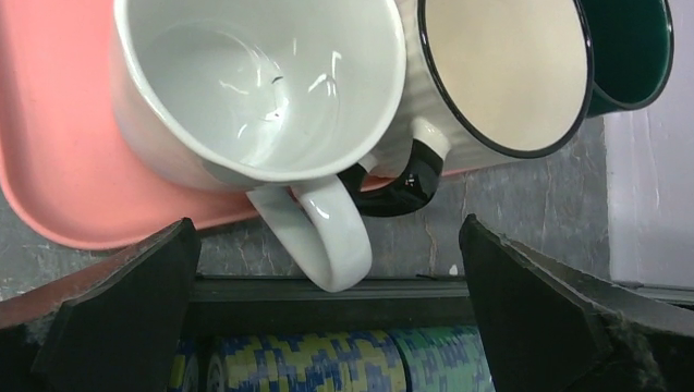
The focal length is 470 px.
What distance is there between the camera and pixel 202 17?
19.0 centimetres

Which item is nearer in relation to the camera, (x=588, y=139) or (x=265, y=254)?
(x=265, y=254)

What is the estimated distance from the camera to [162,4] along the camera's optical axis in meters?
0.16

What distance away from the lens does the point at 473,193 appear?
288 millimetres

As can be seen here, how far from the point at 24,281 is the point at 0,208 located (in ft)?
0.10

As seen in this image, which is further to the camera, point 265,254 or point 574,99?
point 265,254

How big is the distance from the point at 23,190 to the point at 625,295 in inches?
7.52

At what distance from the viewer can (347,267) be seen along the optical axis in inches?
6.13

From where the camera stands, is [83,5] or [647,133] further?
[647,133]

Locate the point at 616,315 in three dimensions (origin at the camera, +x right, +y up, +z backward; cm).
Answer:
(4.2, -1.9, -7.5)

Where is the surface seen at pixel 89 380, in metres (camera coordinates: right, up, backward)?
(-0.045, -0.033, -0.083)

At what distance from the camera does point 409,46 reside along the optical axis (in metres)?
0.15

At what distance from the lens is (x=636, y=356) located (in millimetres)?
66

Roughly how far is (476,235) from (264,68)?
5.28 inches

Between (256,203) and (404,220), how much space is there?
0.10m

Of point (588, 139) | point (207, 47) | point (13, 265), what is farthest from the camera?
point (588, 139)

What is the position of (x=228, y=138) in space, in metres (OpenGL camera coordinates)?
(-0.054, 0.026, -0.210)

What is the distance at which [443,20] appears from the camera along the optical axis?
0.648 ft

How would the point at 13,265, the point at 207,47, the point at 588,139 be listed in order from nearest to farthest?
the point at 13,265, the point at 207,47, the point at 588,139

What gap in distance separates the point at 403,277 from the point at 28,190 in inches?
7.09

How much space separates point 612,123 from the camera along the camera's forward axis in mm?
358

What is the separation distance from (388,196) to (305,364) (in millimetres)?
63

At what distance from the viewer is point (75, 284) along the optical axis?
0.300 ft
